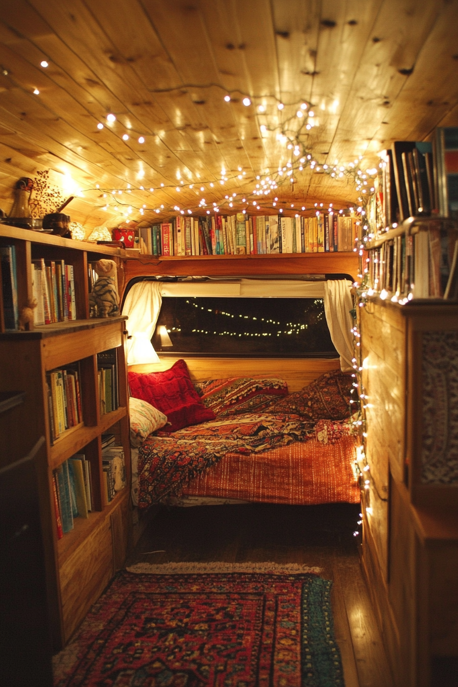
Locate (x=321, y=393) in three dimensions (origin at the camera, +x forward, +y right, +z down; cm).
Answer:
(436, 73, 39)

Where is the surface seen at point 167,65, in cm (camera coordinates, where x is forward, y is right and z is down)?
(198, -22, -99)

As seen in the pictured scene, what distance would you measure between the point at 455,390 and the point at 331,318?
2802 mm

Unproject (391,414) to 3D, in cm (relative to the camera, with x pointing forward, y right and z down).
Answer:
(211, 61, 27)

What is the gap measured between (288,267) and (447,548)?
3.25 m

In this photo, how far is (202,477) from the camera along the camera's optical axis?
348 centimetres

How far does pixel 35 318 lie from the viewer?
2520 mm

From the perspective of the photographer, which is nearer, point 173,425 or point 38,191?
point 38,191

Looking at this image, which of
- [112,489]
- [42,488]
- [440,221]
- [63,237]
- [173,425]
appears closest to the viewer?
[440,221]

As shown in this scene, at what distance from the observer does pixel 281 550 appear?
342 centimetres

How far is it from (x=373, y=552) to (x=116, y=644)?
128 cm

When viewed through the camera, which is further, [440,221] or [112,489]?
[112,489]

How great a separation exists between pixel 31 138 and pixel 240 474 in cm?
221

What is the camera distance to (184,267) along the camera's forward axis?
4707 millimetres

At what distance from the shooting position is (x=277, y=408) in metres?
4.46

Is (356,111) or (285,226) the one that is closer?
(356,111)

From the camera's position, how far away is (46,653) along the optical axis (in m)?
1.94

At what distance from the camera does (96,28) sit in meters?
1.73

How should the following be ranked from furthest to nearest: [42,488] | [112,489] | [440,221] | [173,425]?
[173,425] > [112,489] > [42,488] > [440,221]

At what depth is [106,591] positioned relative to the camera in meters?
2.97

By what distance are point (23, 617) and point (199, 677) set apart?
85cm

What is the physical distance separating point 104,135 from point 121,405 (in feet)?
5.37

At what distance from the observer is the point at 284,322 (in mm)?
4820
